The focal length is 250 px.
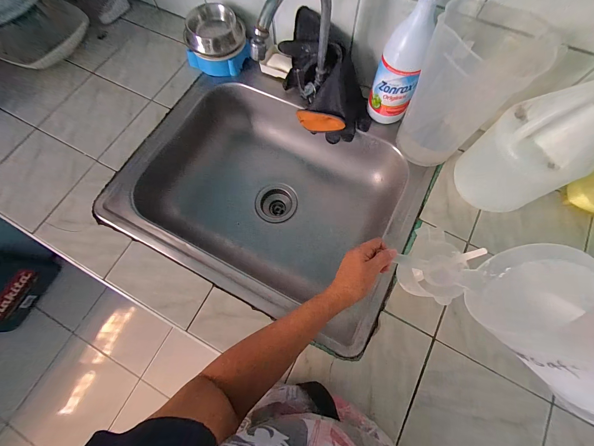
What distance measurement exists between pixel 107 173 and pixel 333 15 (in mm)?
620

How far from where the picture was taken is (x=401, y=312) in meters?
0.47

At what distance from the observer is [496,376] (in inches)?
16.94

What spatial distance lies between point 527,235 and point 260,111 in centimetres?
68.4

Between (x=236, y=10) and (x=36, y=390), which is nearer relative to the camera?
(x=236, y=10)

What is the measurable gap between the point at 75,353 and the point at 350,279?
1.44 m

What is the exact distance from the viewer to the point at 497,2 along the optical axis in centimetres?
38.9

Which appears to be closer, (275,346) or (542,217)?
(275,346)

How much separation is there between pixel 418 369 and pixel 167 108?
793mm

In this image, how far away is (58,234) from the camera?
0.55 meters

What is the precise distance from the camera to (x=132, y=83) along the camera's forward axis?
0.69 m

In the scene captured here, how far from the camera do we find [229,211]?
705mm

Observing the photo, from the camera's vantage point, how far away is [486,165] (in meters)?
0.44

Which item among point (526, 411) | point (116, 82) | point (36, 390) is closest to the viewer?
point (526, 411)

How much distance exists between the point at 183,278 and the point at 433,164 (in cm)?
58.1

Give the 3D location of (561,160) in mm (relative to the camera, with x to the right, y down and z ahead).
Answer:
(380, -90, 365)

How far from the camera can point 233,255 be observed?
62.0 centimetres

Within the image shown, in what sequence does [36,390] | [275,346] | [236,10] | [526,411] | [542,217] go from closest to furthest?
[275,346]
[526,411]
[542,217]
[236,10]
[36,390]

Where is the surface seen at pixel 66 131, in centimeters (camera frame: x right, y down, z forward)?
(-53.9, -21.5, 59.5)

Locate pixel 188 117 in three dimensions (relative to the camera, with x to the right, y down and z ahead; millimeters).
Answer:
(-278, -270, 652)

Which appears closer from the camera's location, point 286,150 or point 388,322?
point 388,322

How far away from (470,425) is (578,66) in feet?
2.00

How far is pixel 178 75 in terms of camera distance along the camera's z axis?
0.65 m
